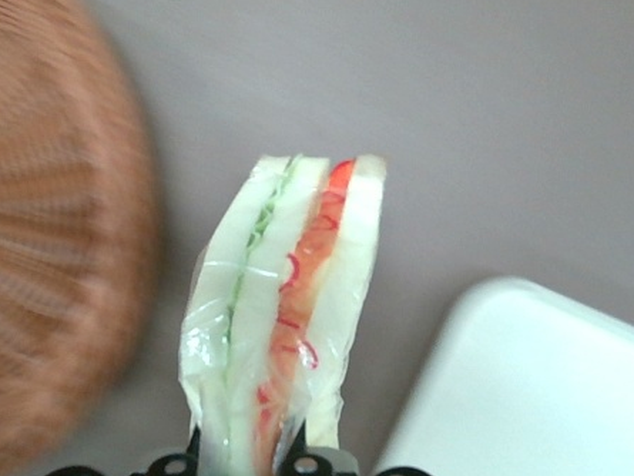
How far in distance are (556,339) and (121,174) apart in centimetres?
24.5

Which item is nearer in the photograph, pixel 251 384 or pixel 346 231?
pixel 251 384

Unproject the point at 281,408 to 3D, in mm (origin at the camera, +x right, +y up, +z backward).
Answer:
(-8, -40, -129)

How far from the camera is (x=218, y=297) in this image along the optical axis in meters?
0.142

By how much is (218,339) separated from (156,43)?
0.207m

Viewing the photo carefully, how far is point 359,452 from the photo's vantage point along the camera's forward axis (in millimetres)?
317

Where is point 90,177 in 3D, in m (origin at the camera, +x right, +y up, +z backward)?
(-0.115, 0.031, -0.277)

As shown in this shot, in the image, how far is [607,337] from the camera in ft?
1.021

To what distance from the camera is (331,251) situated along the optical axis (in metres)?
0.149

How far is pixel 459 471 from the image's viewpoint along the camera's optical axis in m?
0.318

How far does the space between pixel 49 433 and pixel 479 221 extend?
241mm

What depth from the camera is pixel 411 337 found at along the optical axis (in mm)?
311

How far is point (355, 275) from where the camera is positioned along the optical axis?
147 millimetres

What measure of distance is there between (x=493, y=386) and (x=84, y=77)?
0.864ft

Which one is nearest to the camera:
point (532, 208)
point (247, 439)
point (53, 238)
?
point (247, 439)

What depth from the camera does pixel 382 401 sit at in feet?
1.031

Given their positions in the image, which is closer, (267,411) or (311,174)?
(267,411)

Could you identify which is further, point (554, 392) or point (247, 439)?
point (554, 392)

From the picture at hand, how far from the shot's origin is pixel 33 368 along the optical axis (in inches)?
11.08

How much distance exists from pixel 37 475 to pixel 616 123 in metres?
0.379

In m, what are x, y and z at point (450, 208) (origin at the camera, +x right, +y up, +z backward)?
(0.073, 0.016, -0.304)

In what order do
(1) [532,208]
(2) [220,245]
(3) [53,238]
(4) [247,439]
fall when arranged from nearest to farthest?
(4) [247,439]
(2) [220,245]
(3) [53,238]
(1) [532,208]

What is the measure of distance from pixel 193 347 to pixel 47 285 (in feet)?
0.606
